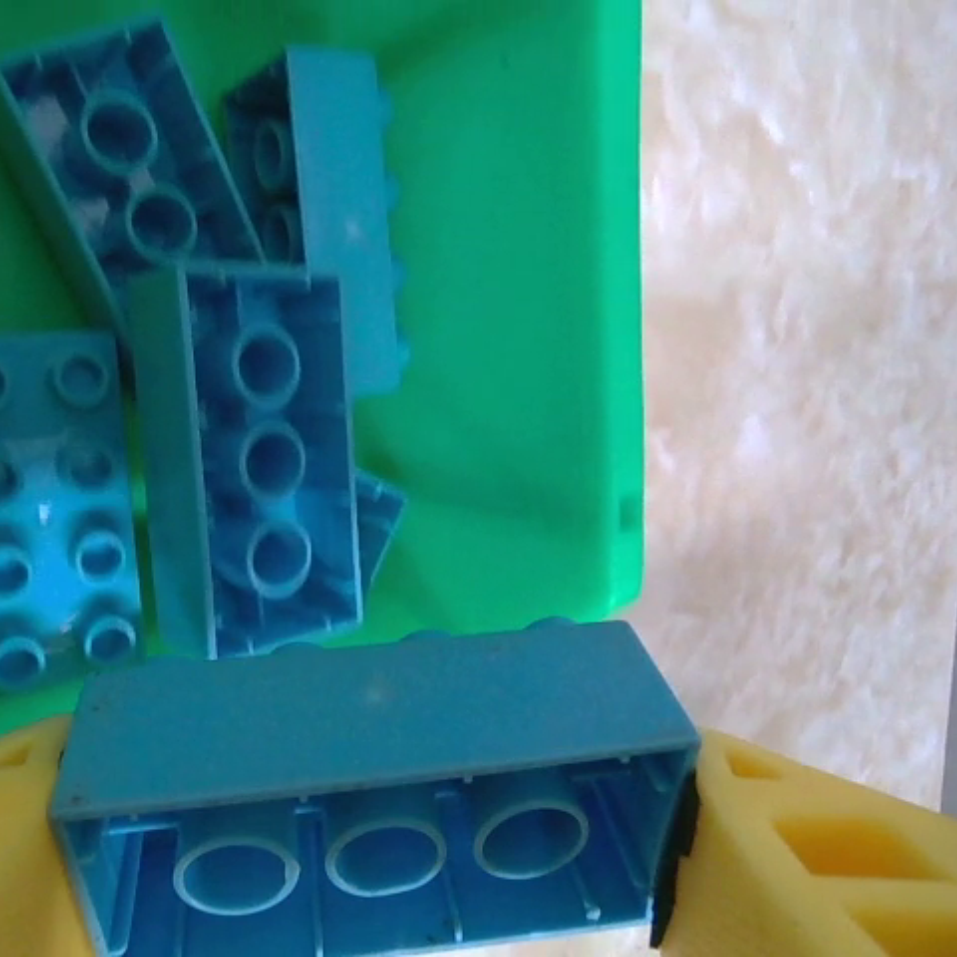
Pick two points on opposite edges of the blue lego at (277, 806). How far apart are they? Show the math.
True size ≈ 6.2 cm
Edge pixels: (54, 829), (692, 765)
Size in pixels = √((692 - 54)² + (829 - 765)²) = 641 px
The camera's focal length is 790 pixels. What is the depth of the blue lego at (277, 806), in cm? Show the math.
Depth = focal length × true size / size in pixels = 790 × 6.2 / 641 = 7.6 cm
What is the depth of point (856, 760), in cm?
36.5
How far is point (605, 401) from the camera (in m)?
0.131
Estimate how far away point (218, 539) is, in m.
0.132
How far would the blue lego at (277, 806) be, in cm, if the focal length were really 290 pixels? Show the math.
Depth = focal length × true size / size in pixels = 290 × 6.2 / 641 = 2.8 cm
